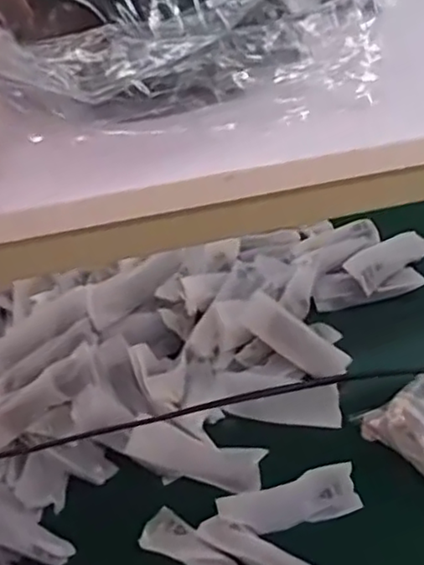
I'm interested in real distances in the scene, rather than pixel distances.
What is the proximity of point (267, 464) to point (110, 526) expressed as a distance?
18.8 centimetres

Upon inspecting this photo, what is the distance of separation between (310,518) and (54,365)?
342mm

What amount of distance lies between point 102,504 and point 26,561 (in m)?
0.10

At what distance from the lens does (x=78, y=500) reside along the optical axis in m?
0.71

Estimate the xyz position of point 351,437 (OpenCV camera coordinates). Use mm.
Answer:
(166, 184, 725)

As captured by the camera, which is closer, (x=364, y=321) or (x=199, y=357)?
(x=199, y=357)

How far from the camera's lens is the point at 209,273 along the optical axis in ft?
2.65

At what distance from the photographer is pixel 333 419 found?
0.74 m

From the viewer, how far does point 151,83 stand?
33.1 centimetres

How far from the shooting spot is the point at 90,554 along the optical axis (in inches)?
25.79

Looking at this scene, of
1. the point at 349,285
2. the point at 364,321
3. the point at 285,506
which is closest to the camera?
the point at 285,506

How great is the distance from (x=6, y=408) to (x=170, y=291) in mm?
236

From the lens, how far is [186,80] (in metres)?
0.34

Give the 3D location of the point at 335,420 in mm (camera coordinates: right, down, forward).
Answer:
(149, 166, 736)

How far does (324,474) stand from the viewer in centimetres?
68.0

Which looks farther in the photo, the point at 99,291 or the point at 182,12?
the point at 99,291

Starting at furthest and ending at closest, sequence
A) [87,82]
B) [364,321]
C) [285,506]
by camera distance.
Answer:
[364,321]
[285,506]
[87,82]

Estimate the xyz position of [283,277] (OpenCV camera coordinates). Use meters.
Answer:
(0.094, -0.006, 0.819)

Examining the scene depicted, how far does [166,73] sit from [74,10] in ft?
0.16

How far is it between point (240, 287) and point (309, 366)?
0.13 metres

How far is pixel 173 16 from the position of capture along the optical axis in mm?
327

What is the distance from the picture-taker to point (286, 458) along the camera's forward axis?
28.31 inches

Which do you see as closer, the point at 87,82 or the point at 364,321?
the point at 87,82
